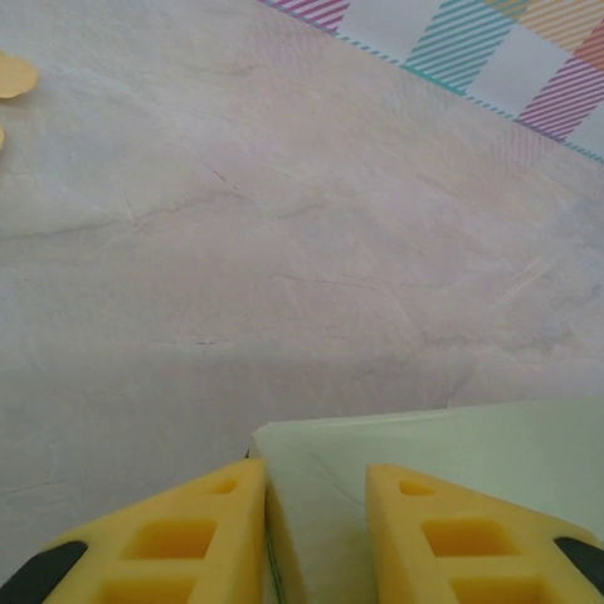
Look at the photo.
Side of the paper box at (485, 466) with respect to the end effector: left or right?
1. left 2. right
2. right
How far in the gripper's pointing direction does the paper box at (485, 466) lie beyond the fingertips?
1.9 cm
